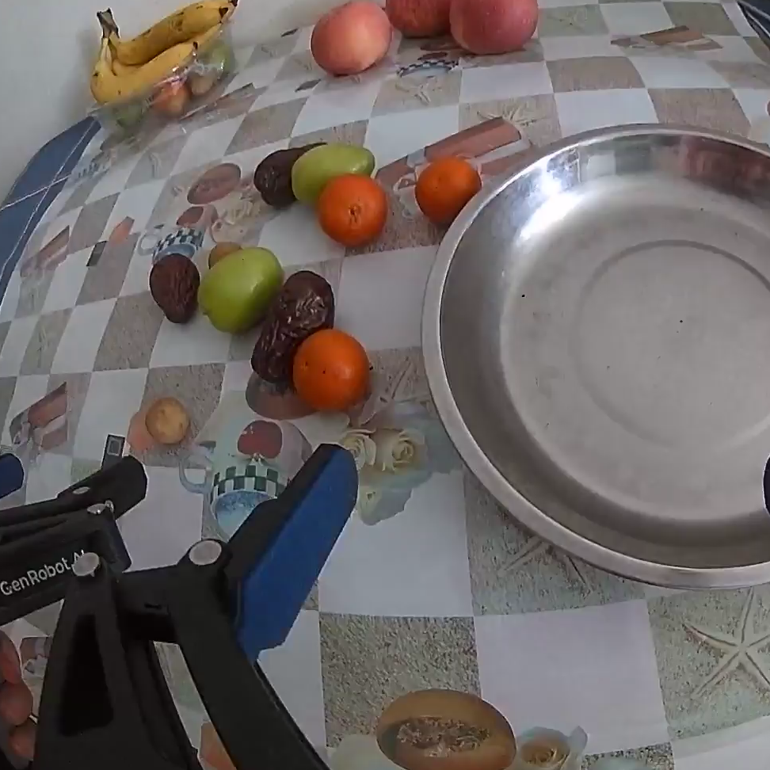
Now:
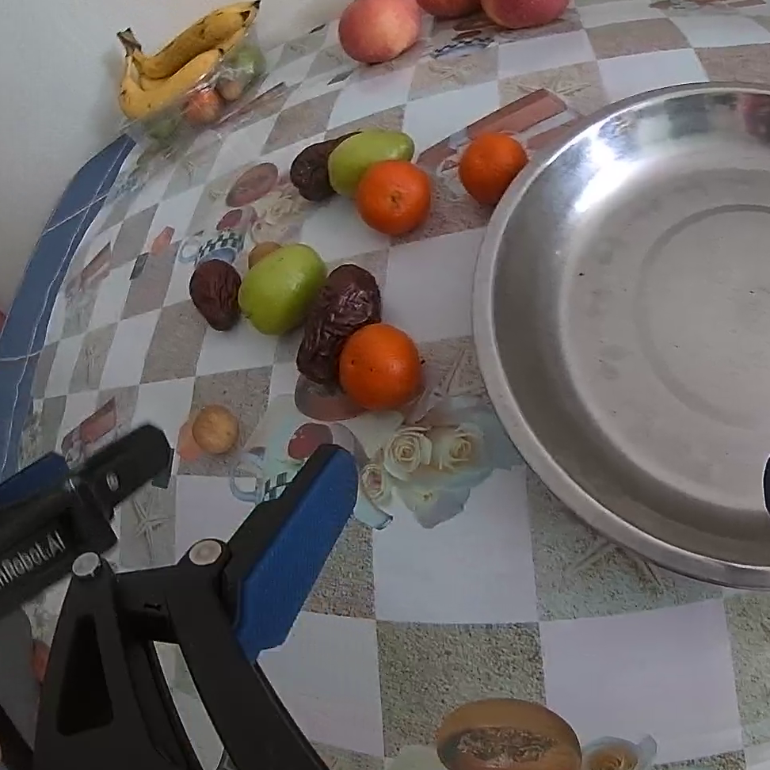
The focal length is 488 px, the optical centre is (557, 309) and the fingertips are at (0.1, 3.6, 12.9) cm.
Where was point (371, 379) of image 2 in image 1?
[322, 382]
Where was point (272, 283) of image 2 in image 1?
[232, 284]
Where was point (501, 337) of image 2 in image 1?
[447, 351]
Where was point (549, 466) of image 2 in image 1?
[490, 472]
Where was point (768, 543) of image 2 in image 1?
[693, 548]
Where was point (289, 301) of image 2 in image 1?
[247, 301]
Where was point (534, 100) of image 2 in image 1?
[491, 127]
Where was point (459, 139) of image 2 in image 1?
[418, 159]
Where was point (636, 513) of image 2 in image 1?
[569, 519]
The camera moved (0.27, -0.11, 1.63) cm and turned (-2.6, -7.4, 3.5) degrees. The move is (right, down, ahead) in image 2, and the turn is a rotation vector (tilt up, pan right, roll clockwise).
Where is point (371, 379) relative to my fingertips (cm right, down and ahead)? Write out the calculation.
Match in image 1: (322, 382)
Lens distortion: too large to triangulate
Estimated depth ~ 18.4 cm
Right of the camera ~ -7.5 cm
Down from the camera ~ 2.8 cm
Offset = (right, down, depth) - fingertips = (-7.5, 2.8, 18.4) - (0.1, 3.6, 12.9) = (-7.6, -0.8, 5.5) cm
Would closing now pinch that exact spot? no
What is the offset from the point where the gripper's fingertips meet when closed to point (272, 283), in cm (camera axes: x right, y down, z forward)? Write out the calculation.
Match in image 1: (232, 284)
Lens distortion: too large to triangulate
Estimated depth ~ 21.1 cm
Right of the camera ~ -14.0 cm
Down from the camera ~ -1.3 cm
Offset = (right, down, depth) - fingertips = (-14.0, -1.3, 21.1) - (0.1, 3.6, 12.9) = (-14.1, -4.9, 8.2) cm
Would closing now pinch that exact spot? no
